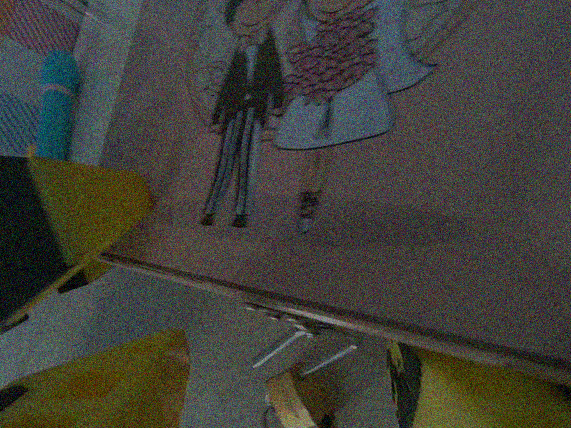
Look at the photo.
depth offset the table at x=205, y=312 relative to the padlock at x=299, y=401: 0.08 metres.
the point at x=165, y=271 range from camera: 0.12 metres.
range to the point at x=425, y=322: 0.06 metres.
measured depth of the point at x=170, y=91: 0.15 metres.
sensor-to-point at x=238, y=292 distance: 0.09 metres.
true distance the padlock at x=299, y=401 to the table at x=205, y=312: 0.10 metres.
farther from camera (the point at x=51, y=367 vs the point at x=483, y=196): The point at x=51, y=367.
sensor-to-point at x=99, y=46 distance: 0.49 metres.
